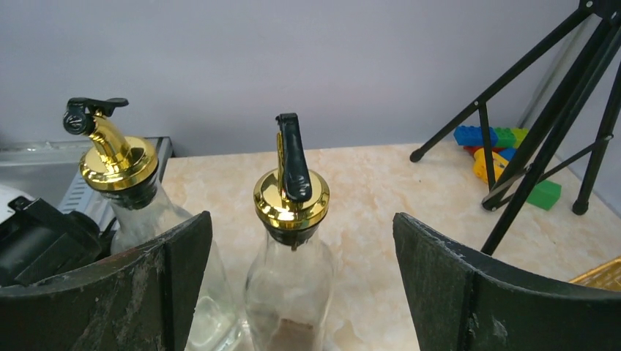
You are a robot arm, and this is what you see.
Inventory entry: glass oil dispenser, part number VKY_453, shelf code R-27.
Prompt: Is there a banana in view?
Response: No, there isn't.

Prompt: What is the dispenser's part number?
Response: The part number is VKY_453.

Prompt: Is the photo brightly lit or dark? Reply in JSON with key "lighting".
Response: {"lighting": "bright"}

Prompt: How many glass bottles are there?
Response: There are two glass bottles.

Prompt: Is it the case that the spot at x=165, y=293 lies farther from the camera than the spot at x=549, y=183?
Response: no

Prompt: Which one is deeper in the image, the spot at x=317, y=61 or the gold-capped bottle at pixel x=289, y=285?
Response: the spot at x=317, y=61

